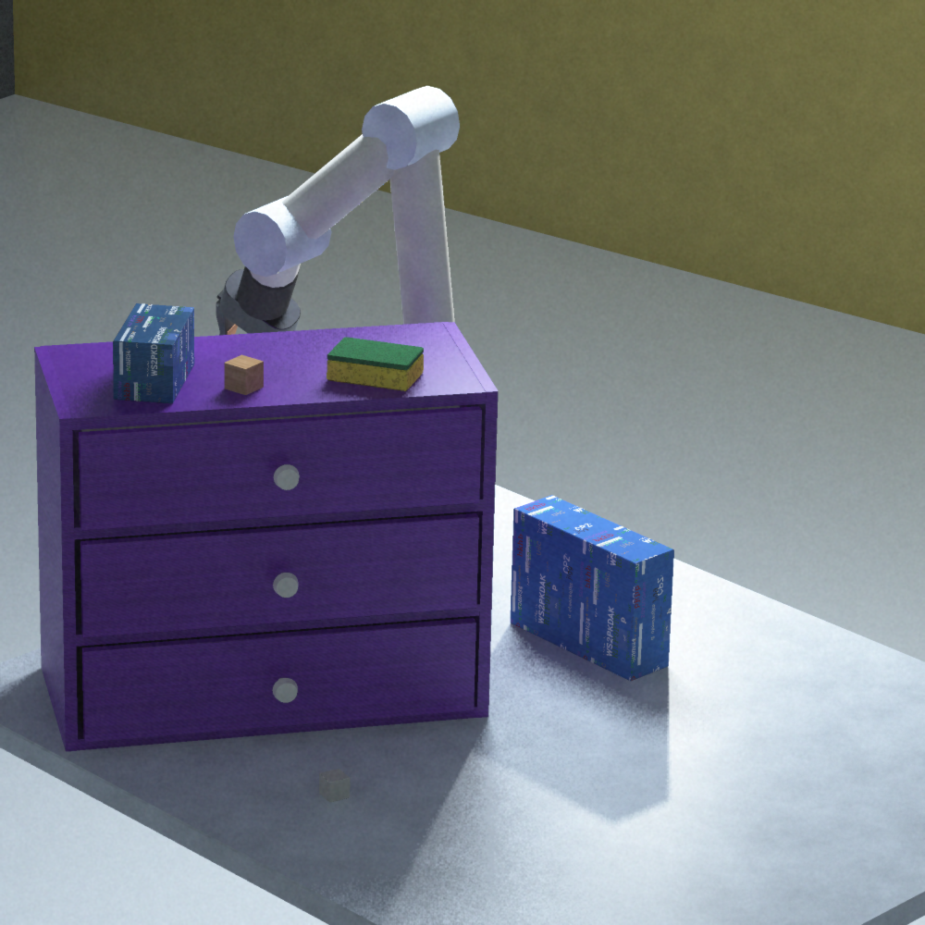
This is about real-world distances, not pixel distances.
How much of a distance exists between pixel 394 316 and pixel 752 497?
1.121 meters

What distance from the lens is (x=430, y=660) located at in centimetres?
426.5

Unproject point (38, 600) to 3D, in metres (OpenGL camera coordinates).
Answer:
(-0.725, -0.236, -6.553)

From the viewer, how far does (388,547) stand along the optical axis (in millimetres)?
4199

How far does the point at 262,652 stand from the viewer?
4214mm

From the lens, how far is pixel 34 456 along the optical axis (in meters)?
7.138

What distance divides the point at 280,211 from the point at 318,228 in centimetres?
4.9

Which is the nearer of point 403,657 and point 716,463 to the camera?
point 403,657

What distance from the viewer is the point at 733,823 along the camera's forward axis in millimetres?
4102

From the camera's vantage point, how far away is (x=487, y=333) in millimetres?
7785

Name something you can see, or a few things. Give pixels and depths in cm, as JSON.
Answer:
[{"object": "cube", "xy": [243, 375], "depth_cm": 413.5}]

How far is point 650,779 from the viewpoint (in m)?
4.192

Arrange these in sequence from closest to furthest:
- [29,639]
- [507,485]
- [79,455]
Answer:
[79,455] < [29,639] < [507,485]

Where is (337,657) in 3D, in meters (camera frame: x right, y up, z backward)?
(-0.138, -0.215, -4.237)

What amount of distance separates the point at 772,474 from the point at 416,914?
332.1cm

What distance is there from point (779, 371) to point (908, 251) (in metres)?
0.411

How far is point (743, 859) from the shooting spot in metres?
4.028

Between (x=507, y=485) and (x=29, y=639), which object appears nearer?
(x=29, y=639)
